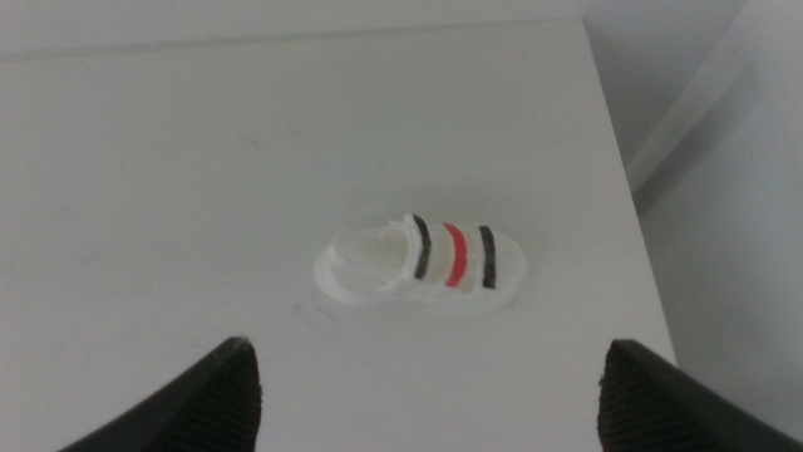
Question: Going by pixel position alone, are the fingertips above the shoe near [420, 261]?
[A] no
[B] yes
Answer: [A] no

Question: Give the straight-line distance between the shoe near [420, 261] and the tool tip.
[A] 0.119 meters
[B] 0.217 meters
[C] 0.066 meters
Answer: [B] 0.217 meters

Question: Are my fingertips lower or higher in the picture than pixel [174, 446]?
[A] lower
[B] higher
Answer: [B] higher

